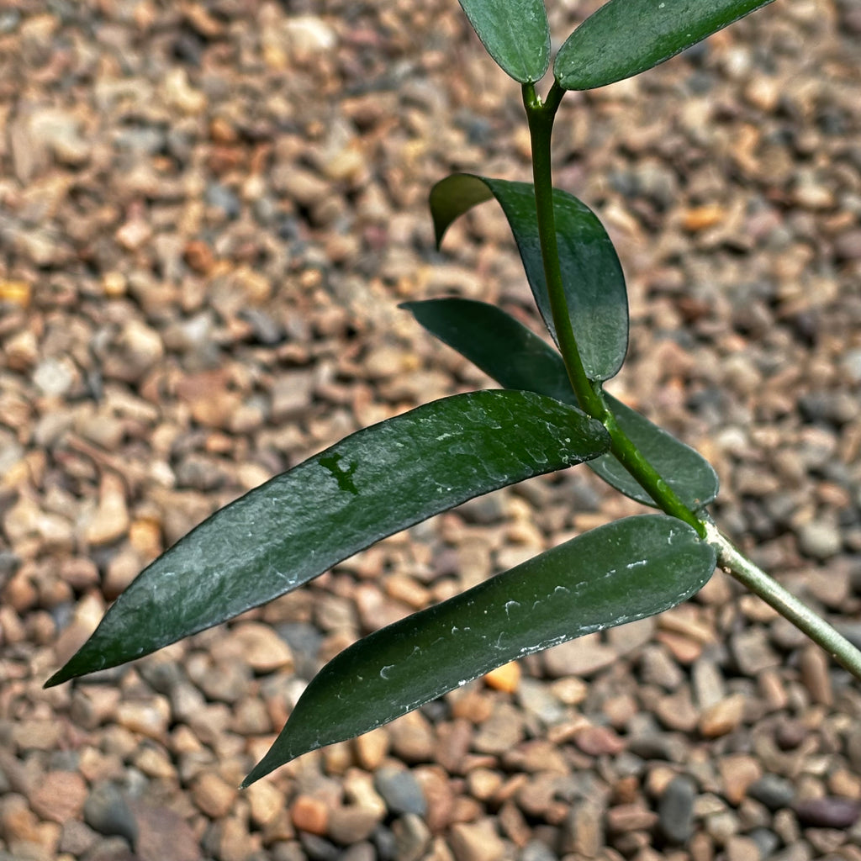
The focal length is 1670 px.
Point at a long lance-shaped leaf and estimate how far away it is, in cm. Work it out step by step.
Pixel: (335, 511)
Opposite edges: (47, 684), (564, 404)
Apparent span = sqrt((564 - 47)**2 + (684 - 404)**2) = 588 px
Real span ~ 9.0 cm
Distance from the camera = focal length * real span / apparent span = 1670 * 9.0 / 588 = 25.6 cm
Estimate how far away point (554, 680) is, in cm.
40.7
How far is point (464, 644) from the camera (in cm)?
27.3
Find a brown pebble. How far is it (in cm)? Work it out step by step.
Pixel: (60, 796)
Opposite edges: (34, 810), (85, 783)
Apparent span = sqrt((85 - 34)**2 + (810 - 783)**2) = 58 px
Real span ~ 1.3 cm
Distance from the camera = focal length * real span / apparent span = 1670 * 1.3 / 58 = 37.4 cm
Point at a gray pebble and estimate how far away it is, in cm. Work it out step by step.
Pixel: (678, 810)
Opposite edges: (674, 842), (681, 775)
Apparent span = sqrt((681 - 674)**2 + (842 - 775)**2) = 67 px
Real span ~ 1.5 cm
Distance from the camera = focal length * real span / apparent span = 1670 * 1.5 / 67 = 37.4 cm
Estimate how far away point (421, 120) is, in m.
0.526
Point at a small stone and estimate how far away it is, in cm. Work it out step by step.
Pixel: (578, 657)
Opposite edges: (544, 664), (615, 650)
Apparent span = sqrt((615 - 544)**2 + (664 - 650)**2) = 72 px
Real span ~ 1.8 cm
Distance from the camera = focal length * real span / apparent span = 1670 * 1.8 / 72 = 41.8 cm
